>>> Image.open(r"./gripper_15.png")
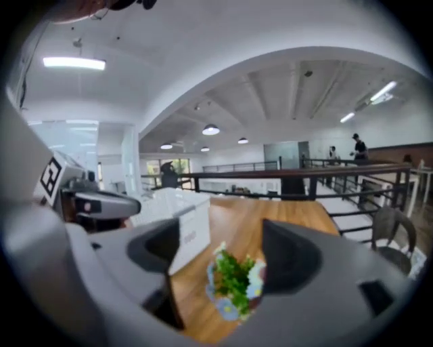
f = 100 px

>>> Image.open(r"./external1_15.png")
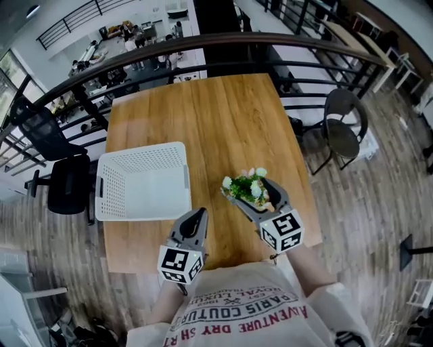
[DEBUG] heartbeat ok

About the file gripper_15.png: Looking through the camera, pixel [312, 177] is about 24.7in away.
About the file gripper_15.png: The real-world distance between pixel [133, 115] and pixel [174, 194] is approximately 122.7in.
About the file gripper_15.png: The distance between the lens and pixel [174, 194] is 20.2in.
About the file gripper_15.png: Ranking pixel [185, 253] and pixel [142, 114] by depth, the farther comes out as pixel [142, 114].
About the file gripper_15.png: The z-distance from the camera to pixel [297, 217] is 18.1in.
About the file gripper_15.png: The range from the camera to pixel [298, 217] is 18.1in.
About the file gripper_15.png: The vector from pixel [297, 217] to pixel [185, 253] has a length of 23.1in.
